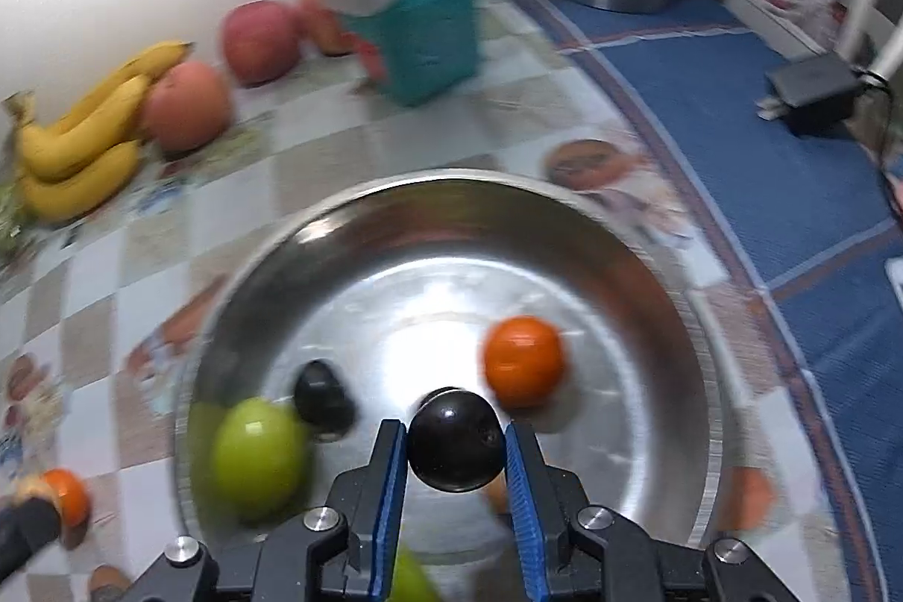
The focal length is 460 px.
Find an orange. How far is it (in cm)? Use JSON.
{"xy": [520, 353], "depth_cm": 16.9}
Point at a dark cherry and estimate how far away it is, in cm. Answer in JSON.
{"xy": [454, 434], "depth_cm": 11.2}
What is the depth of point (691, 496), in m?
0.14
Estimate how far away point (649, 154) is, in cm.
24.0
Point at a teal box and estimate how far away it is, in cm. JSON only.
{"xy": [417, 47], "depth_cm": 24.3}
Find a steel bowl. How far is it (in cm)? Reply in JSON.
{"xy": [388, 283], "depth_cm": 22.5}
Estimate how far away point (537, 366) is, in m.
0.17
